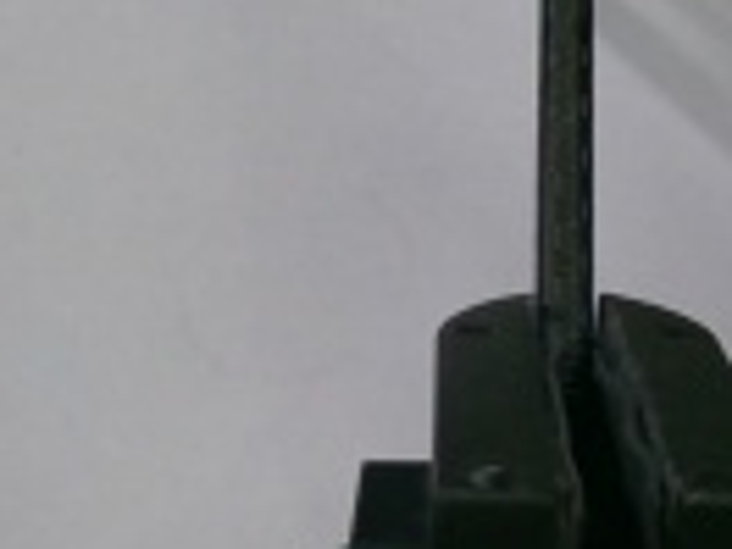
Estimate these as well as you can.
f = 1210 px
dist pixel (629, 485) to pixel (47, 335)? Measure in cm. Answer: Between pixel (629, 485) and pixel (47, 335), the distance is 14.2 cm.
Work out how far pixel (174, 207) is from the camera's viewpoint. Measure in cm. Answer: The camera depth at pixel (174, 207) is 21.4 cm.
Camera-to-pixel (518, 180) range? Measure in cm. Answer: Pixel (518, 180) has a depth from the camera of 20.2 cm.
